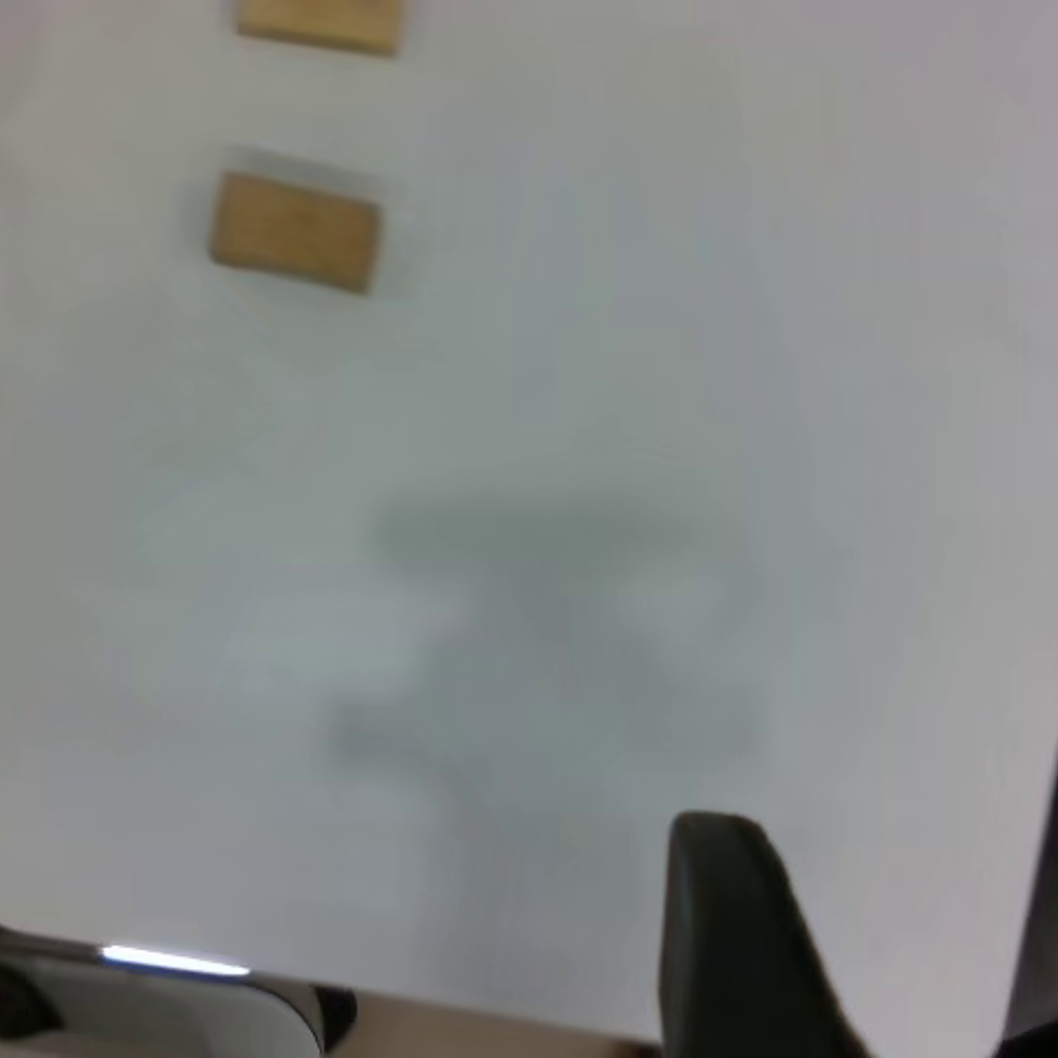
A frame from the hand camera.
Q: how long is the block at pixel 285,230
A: Probably 6.1 centimetres.
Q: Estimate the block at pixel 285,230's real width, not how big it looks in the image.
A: I'd say 3.2 centimetres.
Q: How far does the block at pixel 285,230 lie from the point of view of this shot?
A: Roughly 50.3 centimetres from the viewpoint.
